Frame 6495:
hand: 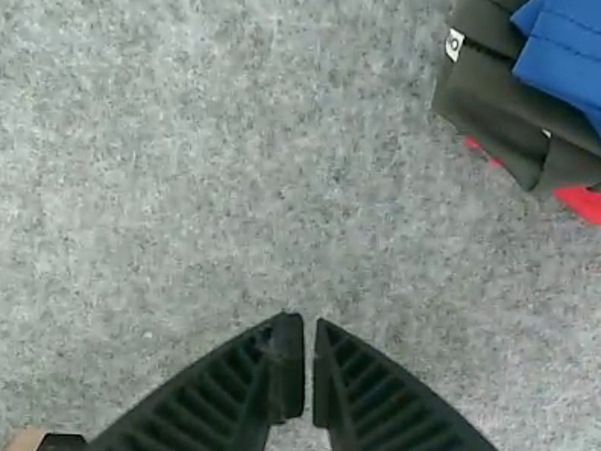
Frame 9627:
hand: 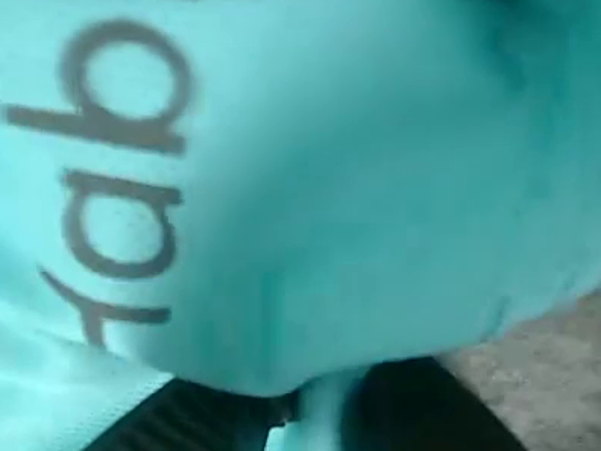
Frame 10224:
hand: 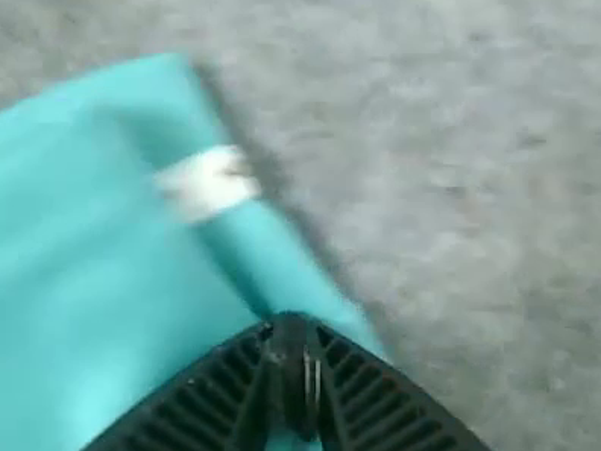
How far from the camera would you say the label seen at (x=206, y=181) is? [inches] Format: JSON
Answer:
{"result_in": 4.9}
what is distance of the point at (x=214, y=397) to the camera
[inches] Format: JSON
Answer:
{"result_in": 4.2}
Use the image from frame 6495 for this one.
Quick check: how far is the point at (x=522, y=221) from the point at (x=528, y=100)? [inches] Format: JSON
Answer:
{"result_in": 2.3}
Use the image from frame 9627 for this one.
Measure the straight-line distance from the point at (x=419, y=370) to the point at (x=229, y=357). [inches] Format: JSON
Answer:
{"result_in": 1.3}
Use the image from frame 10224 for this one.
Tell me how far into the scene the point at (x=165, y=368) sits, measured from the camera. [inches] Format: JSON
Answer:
{"result_in": 4.9}
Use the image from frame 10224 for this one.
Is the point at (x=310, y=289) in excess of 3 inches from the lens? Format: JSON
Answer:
{"result": true}
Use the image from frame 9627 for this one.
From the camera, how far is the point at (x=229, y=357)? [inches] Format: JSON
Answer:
{"result_in": 4.5}
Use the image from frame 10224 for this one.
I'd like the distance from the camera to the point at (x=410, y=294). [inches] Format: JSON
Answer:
{"result_in": 5.4}
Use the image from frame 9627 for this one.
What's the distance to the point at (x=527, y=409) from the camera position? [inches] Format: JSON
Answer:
{"result_in": 4.9}
